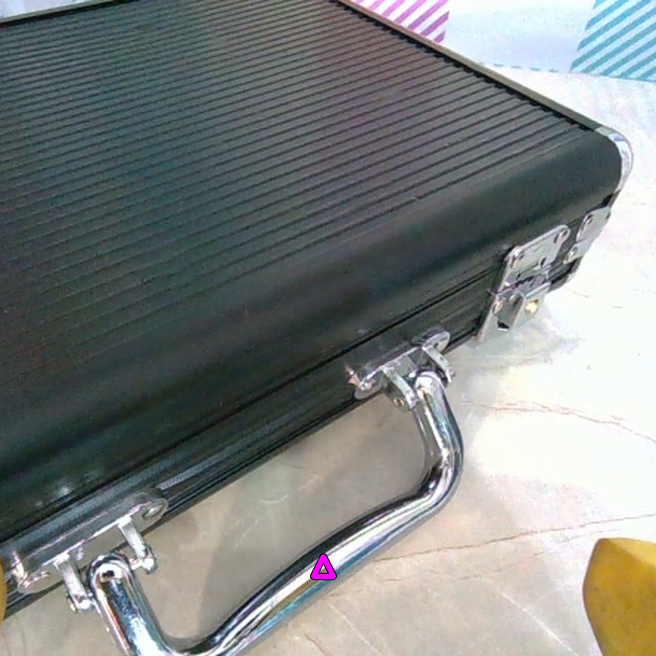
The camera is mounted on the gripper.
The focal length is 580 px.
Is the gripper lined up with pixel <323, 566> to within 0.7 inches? nope
